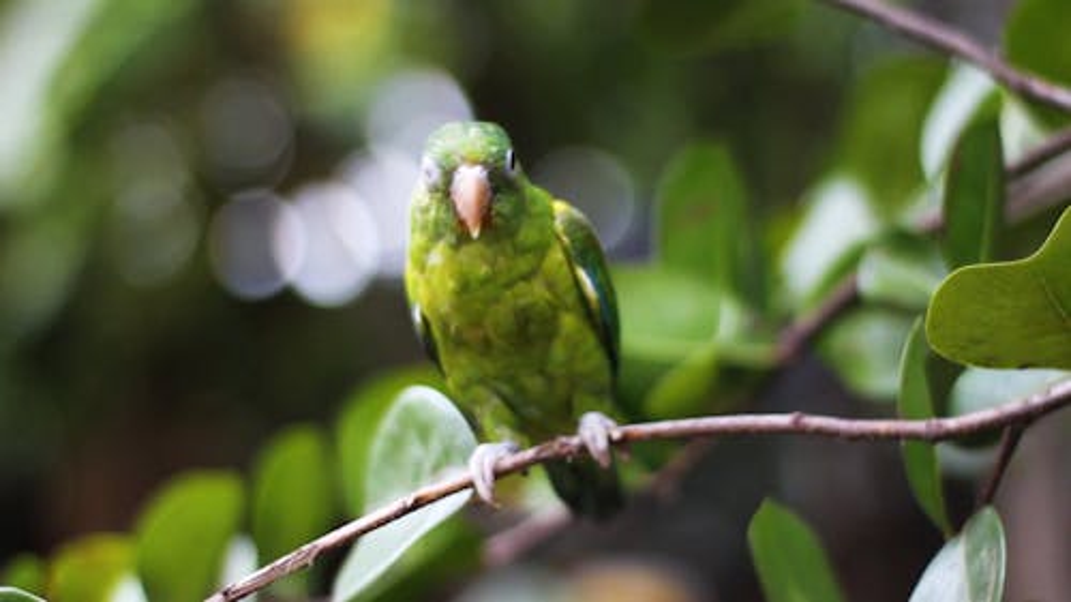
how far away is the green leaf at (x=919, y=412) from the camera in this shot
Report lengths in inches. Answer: 24.6in
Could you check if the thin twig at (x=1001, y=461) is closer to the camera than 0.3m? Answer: No
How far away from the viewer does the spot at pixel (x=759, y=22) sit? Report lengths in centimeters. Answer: 81.1cm
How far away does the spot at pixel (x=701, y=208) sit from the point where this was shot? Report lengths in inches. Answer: 31.1in
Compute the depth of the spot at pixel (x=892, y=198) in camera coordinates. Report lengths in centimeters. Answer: 83.7cm
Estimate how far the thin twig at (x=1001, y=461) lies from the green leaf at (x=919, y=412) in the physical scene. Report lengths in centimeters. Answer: 3.2cm
